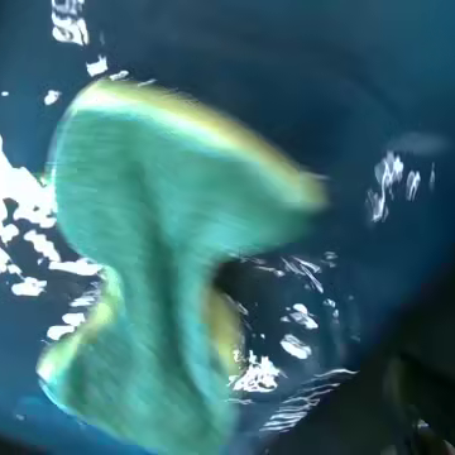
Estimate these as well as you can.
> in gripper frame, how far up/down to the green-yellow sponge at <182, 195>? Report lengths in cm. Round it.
4 up
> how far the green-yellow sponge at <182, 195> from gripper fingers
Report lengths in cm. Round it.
4
